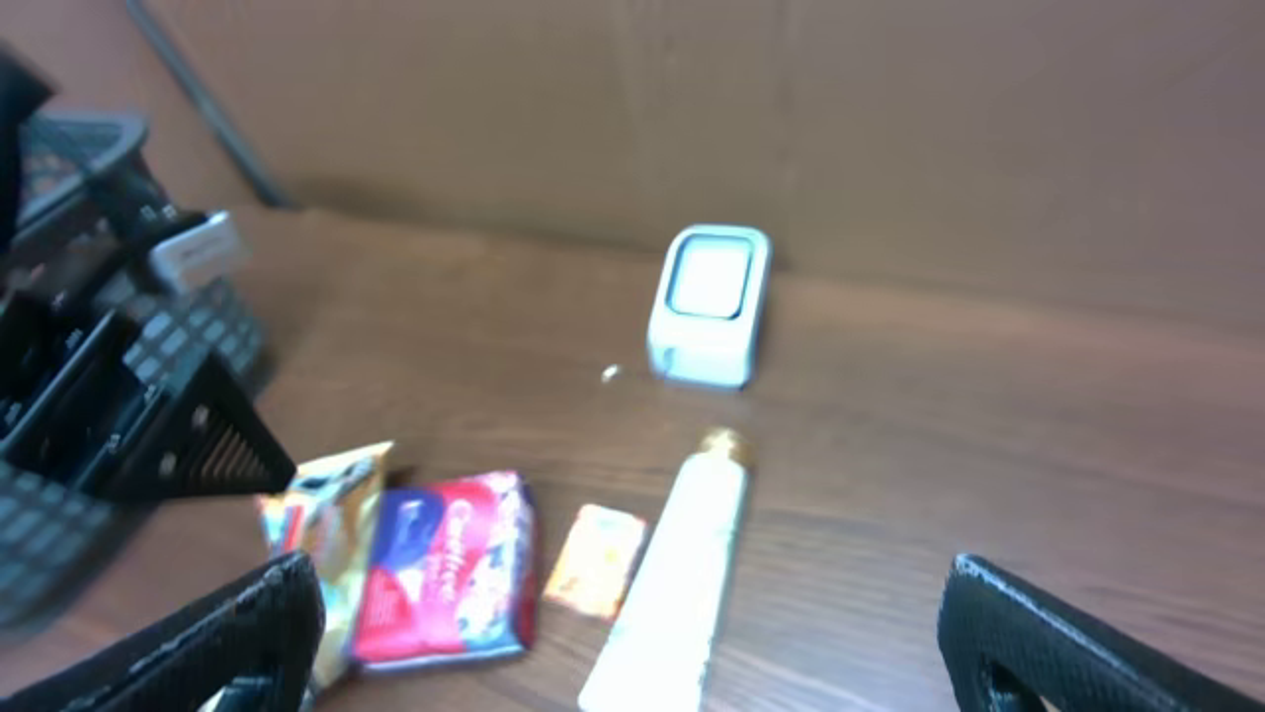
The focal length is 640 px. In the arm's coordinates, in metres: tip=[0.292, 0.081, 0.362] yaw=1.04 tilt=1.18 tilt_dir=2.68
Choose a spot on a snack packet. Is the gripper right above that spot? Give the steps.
Snack packet: pixel (449, 586)
Where the gripper would land: below the picture
Error right in the picture ≈ -0.182 m
Error up in the picture ≈ 0.145 m
Picture right, in the arm's axes = (cos(yaw), sin(yaw)) = (cos(1.04), sin(1.04)) = (0.506, 0.862)
Picture up, in the arm's axes = (-sin(yaw), cos(yaw)) = (-0.862, 0.506)
Move = error right · picture right + error up · picture up = -0.182 · (0.506, 0.862) + 0.145 · (-0.862, 0.506) = (-0.217, -0.084) m
Target = tip + move = (0.292, 0.081) + (-0.217, -0.084) = (0.075, -0.003) m
Length of the move = √((-0.217)² + (-0.084)²) = 0.233 m
Lined up (within 0.02 m)? 0.233 ≥ 0.02, so no
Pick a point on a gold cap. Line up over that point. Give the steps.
Gold cap: pixel (722, 444)
Where the gripper would land: below the picture
Error right in the picture ≈ 0.017 m
Error up in the picture ≈ 0.250 m
Picture right, in the arm's axes = (cos(yaw), sin(yaw)) = (cos(1.04), sin(1.04)) = (0.506, 0.862)
Picture up, in the arm's axes = (-sin(yaw), cos(yaw)) = (-0.862, 0.506)
Move = error right · picture right + error up · picture up = 0.017 · (0.506, 0.862) + 0.250 · (-0.862, 0.506) = (-0.207, 0.141) m
Target = tip + move = (0.292, 0.081) + (-0.207, 0.141) = (0.085, 0.222) m
Length of the move = √((-0.207)² + 0.141²) = 0.250 m
Already lined up (within 0.02 m)? 0.250 ≥ 0.02, so no
